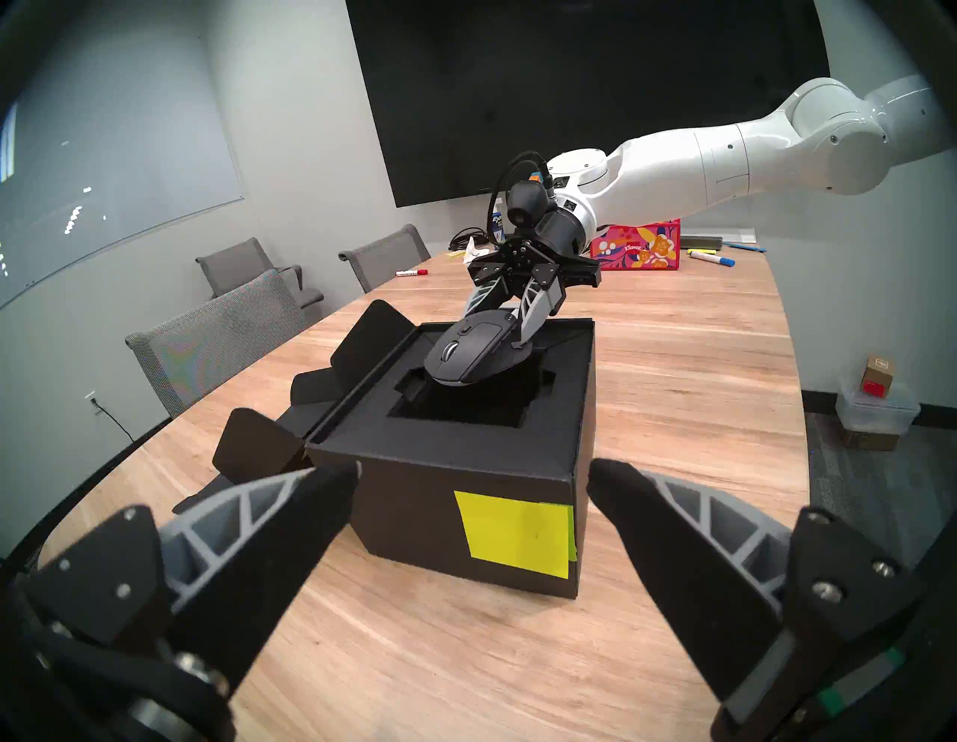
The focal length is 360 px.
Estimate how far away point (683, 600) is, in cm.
6.9
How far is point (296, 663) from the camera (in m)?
0.267
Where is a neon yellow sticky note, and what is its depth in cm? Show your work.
Location: (515, 533)
Edge pixels: (464, 529), (573, 543)
Span in pixels = sqrt((573 - 464)**2 + (543 - 529)**2) = 110 px
True span ~ 8.0 cm
Depth = focal length * true span / span in pixels = 360 * 8.0 / 110 = 26.2 cm
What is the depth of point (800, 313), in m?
1.161
